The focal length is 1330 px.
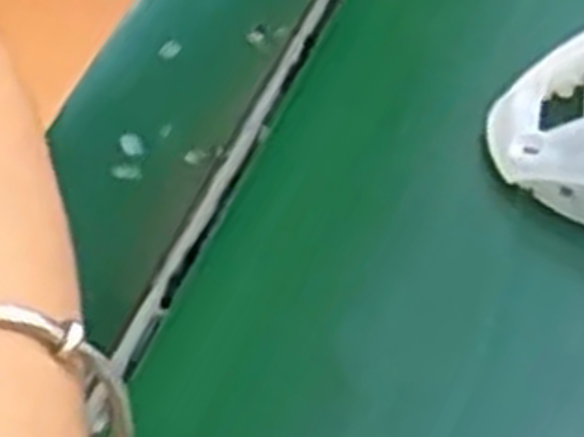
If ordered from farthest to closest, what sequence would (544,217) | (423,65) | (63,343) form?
(423,65), (544,217), (63,343)

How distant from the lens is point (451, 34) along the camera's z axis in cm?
38.6

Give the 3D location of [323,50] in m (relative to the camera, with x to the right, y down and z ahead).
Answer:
(0.009, -0.048, 0.379)

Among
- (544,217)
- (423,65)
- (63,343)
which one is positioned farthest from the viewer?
(423,65)

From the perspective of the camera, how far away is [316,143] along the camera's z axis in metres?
0.361

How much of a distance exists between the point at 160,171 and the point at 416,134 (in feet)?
0.230

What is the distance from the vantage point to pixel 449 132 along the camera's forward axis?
0.355 metres

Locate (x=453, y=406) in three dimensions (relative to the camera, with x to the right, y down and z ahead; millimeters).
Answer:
(35, 41, 291)

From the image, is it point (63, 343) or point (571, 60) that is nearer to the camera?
point (63, 343)

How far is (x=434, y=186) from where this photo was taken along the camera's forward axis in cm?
34.7

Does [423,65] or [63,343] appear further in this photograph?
[423,65]

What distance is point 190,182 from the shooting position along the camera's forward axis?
0.335 m

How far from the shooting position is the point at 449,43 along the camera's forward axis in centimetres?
38.3

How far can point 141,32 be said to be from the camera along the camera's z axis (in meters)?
0.390

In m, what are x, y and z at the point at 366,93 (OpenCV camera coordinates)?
(0.021, -0.035, 0.372)

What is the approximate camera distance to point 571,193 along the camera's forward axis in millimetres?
321

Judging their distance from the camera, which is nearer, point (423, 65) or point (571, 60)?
point (571, 60)

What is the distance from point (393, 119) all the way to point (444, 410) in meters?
0.099

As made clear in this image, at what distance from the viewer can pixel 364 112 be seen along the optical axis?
365 millimetres

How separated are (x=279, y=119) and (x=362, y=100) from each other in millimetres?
24

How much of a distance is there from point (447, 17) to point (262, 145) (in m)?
0.077

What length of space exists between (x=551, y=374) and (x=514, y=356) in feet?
0.033

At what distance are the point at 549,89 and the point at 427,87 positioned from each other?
0.039 metres
